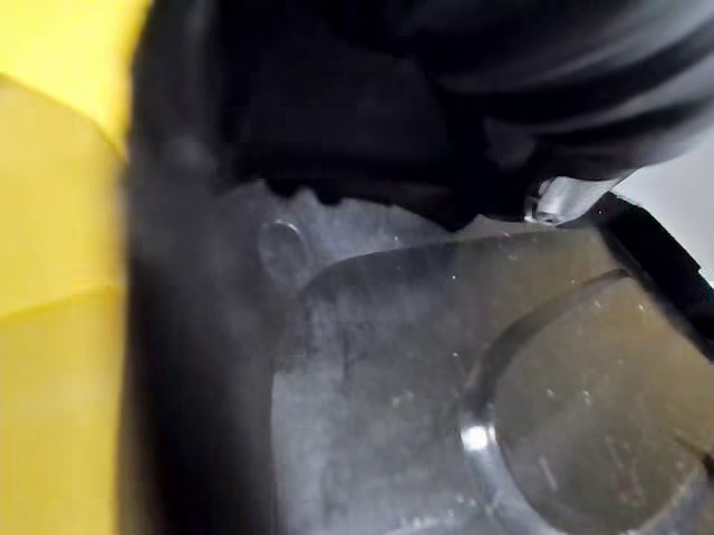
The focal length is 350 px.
1. What depth would a depth sensor at the camera report for pixel column 79, row 163?
[1] 9 centimetres [2] 14 centimetres [3] 5 centimetres [4] 3 centimetres
[1] 9 centimetres
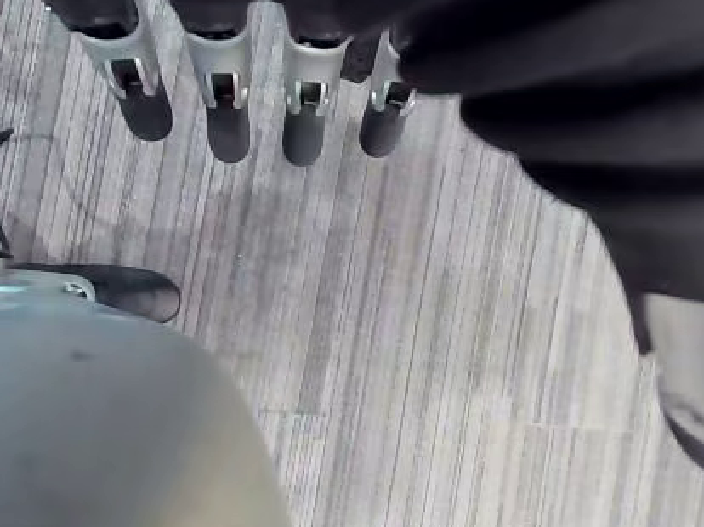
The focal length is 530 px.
2. What depth would a depth sensor at the camera report for pixel column 587, row 204?
[1] 7 centimetres [2] 3 centimetres
[1] 7 centimetres
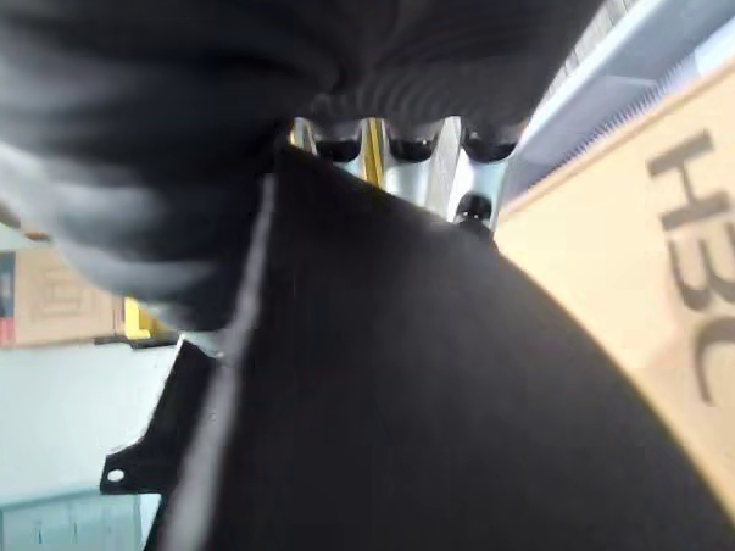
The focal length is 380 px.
3. What depth would a depth sensor at the camera report for pixel column 107, row 117?
[1] 4 centimetres [2] 18 centimetres [3] 9 centimetres [4] 37 centimetres
[1] 4 centimetres
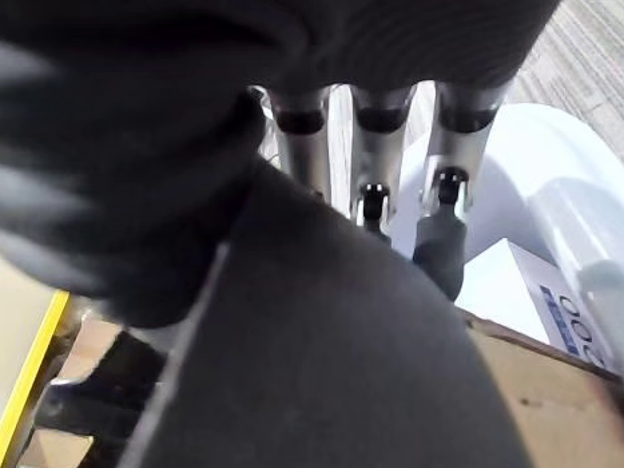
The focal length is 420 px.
4. What depth would a depth sensor at the camera report for pixel column 157, row 298?
[1] 4 centimetres [2] 7 centimetres [3] 12 centimetres
[2] 7 centimetres
